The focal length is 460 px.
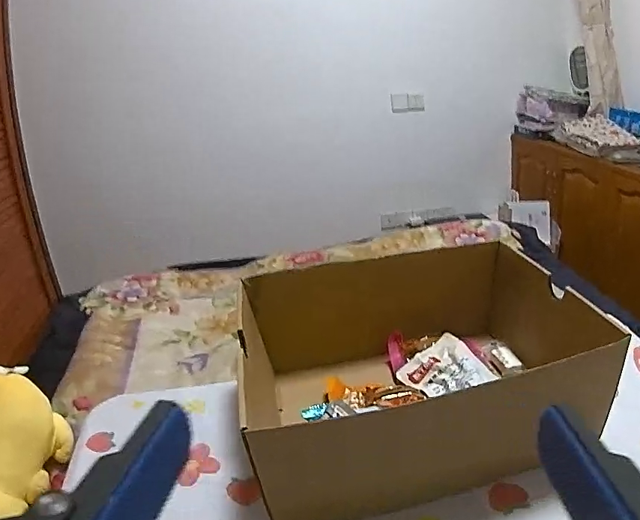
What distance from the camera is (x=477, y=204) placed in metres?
2.402

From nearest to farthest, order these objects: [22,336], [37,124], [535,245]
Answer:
1. [22,336]
2. [535,245]
3. [37,124]

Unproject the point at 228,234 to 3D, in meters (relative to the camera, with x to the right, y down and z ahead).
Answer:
(-0.454, -0.128, 2.244)

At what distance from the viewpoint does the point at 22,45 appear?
1.693m

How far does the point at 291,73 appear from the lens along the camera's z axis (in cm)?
200.0

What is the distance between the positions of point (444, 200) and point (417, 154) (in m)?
0.301

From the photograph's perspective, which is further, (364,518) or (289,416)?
(289,416)

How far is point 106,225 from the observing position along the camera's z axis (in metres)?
2.113

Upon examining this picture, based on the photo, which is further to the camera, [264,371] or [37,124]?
[37,124]

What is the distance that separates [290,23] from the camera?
6.261 ft

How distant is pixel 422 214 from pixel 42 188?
77.52 inches

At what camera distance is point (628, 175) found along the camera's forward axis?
144.5 centimetres

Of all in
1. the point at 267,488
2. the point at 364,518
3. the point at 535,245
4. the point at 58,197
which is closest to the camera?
the point at 267,488

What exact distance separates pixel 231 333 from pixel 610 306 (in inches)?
39.46

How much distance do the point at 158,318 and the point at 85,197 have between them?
3.911ft

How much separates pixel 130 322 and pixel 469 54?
1.963m

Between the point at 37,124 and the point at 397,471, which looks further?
the point at 37,124

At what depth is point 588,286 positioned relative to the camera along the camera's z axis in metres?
1.165

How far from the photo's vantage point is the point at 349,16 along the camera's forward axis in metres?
1.932

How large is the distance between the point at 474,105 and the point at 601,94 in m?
0.662

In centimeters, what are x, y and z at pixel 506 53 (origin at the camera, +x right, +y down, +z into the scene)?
(94.3, -109.3, 209.1)

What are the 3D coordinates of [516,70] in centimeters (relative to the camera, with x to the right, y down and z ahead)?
(101.6, -102.3, 213.4)

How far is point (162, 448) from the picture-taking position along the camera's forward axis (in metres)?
0.089
